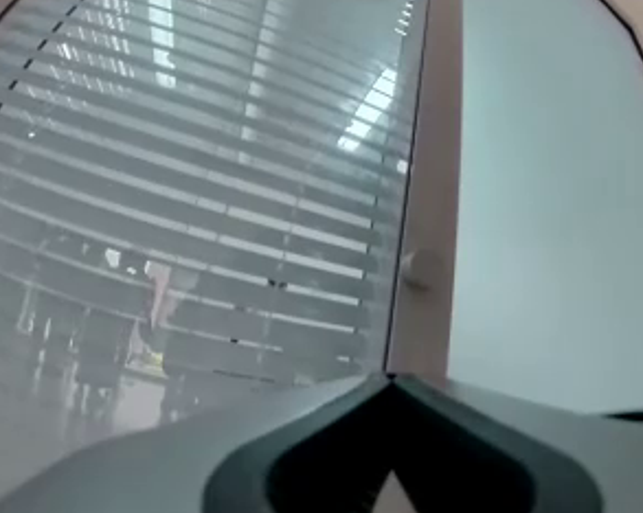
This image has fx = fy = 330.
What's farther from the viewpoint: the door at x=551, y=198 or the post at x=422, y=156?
The door
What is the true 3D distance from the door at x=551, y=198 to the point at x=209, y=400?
0.477 metres
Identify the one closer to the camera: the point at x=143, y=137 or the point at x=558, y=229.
The point at x=143, y=137
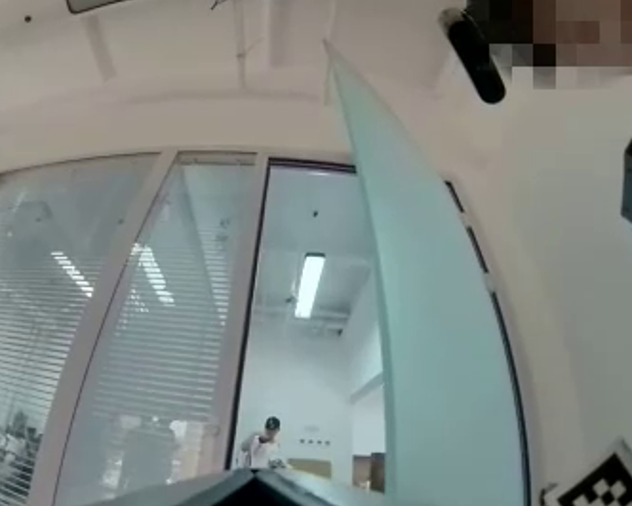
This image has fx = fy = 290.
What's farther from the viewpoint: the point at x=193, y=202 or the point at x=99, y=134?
The point at x=99, y=134
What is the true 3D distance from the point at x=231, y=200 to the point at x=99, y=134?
1.098 metres
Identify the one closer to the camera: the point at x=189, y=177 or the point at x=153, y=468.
The point at x=153, y=468
